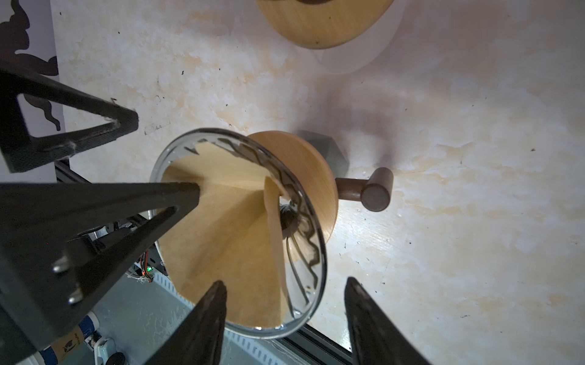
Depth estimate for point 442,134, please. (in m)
Approximately 0.193 m
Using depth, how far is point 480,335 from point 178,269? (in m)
Approximately 0.308 m
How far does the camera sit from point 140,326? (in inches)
Approximately 20.5 in
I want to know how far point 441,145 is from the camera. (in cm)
Approximately 19.5 cm
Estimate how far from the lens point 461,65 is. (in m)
Approximately 0.177 m
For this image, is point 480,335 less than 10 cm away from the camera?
No
